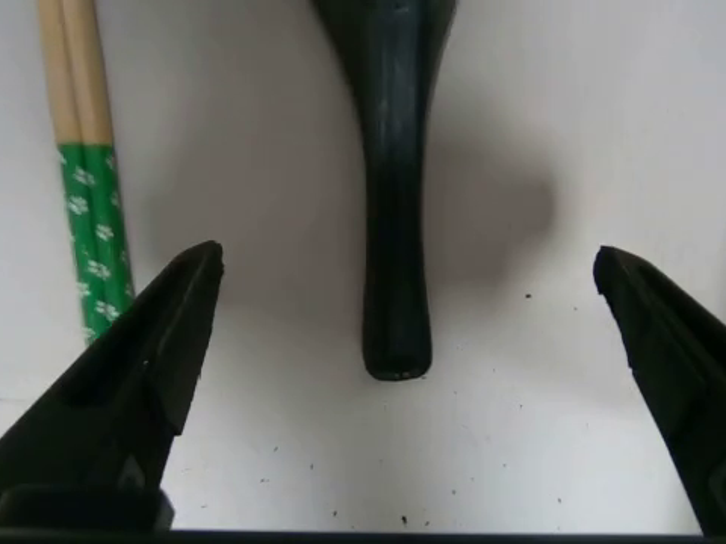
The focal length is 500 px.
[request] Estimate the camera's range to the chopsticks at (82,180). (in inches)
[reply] 5.7
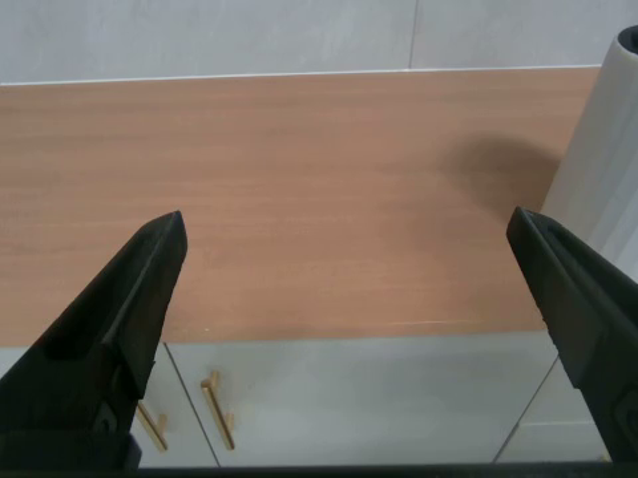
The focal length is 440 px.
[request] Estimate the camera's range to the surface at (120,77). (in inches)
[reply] 32.5
